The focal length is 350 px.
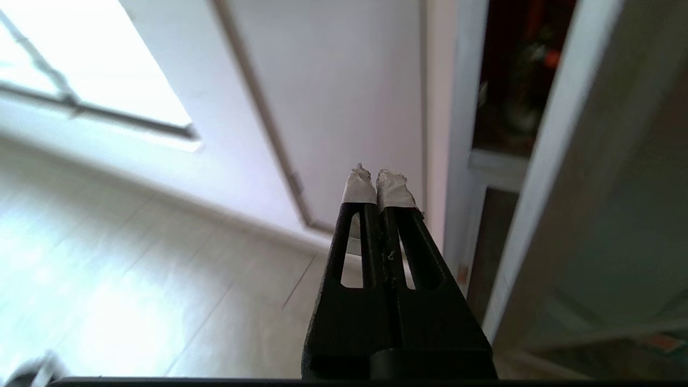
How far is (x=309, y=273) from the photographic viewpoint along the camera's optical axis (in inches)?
60.16

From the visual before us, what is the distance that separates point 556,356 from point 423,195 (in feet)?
1.822

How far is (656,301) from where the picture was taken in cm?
60.2

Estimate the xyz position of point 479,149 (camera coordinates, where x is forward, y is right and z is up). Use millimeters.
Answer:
(556, 217, 72)

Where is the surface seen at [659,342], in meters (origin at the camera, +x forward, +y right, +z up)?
(0.683, 0.628, -0.296)

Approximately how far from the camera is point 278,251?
1.638 metres

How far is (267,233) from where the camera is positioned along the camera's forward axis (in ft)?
5.613

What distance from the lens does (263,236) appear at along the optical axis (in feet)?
5.612

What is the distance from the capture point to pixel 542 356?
3.115 feet

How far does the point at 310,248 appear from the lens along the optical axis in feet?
5.260

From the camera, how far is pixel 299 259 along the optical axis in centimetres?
158.1

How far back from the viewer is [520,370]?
1.147 meters

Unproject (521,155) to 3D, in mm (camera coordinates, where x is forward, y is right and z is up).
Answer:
(528, 270, 60)
